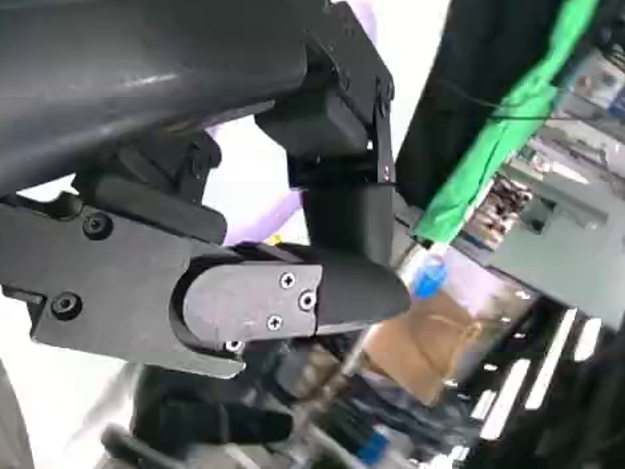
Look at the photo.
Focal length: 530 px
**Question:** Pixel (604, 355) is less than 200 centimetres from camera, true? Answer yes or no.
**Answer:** No

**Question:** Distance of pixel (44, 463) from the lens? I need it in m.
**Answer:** 0.351 metres

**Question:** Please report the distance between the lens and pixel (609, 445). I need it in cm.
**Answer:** 347.2 centimetres

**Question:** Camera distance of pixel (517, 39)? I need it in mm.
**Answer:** 786 millimetres

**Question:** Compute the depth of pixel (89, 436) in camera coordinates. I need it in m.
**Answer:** 0.399 metres

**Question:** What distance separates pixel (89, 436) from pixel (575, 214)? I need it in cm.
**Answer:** 133.9 centimetres

